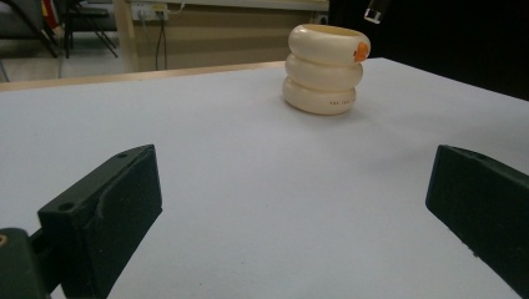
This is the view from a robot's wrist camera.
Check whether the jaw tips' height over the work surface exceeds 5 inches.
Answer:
Nope
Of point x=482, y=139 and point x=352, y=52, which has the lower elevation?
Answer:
Point x=482, y=139
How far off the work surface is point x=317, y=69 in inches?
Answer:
About 2.4 inches
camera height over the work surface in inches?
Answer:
About 5.7 inches
